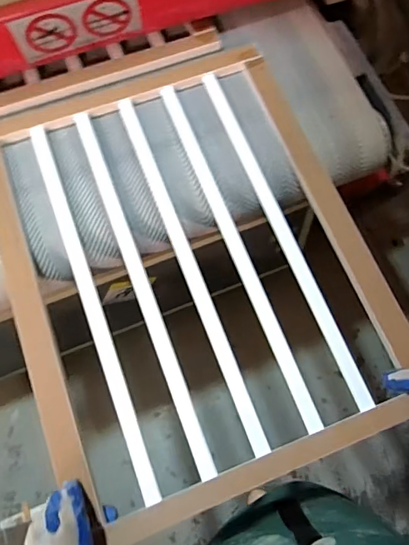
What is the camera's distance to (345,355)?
0.595 meters

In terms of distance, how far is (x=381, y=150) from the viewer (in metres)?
0.753

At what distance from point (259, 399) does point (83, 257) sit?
30.6 centimetres

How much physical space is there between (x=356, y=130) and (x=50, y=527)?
680 millimetres

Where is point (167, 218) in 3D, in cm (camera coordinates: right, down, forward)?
(-5.0, -7.6, 68.7)

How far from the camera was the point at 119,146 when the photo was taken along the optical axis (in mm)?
744

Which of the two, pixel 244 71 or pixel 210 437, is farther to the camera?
pixel 244 71

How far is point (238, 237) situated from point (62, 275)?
257mm

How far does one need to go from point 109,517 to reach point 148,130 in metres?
0.541

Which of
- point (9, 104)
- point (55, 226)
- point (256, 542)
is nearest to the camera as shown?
point (256, 542)

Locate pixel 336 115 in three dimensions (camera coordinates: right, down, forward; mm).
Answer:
(214, -250, 750)

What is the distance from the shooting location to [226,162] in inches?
28.17

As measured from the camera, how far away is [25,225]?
2.338ft

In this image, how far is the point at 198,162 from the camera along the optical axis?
72.4 centimetres

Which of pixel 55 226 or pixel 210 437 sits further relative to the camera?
pixel 55 226

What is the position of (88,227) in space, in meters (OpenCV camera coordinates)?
(-0.165, -0.065, 0.707)

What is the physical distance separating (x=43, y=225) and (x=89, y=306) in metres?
0.151

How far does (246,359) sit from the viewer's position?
60.9 cm

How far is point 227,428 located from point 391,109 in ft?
1.868

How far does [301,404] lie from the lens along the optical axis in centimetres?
58.5

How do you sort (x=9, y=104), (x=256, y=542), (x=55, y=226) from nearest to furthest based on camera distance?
(x=256, y=542) → (x=55, y=226) → (x=9, y=104)

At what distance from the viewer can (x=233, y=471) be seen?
566mm

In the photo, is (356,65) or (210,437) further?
(356,65)
